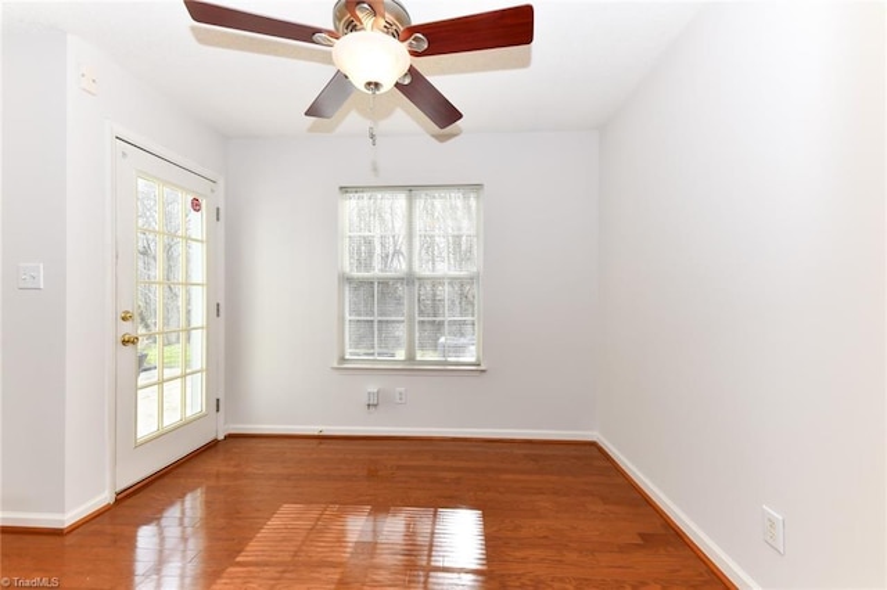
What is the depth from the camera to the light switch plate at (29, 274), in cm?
191.7
